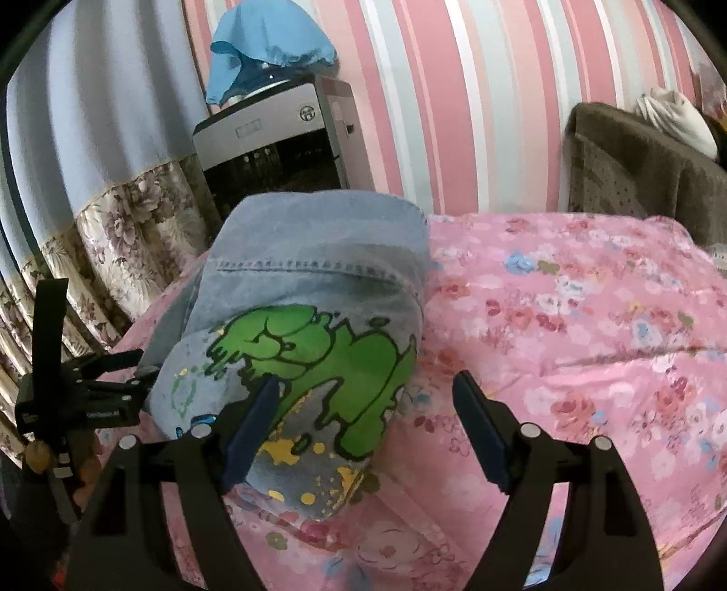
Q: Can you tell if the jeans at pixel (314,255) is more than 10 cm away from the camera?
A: yes
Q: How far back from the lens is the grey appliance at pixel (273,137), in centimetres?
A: 49.4 cm
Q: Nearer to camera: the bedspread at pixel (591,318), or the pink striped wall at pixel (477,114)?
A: the bedspread
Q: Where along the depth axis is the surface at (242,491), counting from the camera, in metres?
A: 0.146 m
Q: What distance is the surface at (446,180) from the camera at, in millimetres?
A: 790 mm
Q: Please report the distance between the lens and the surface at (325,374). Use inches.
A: 5.7 in
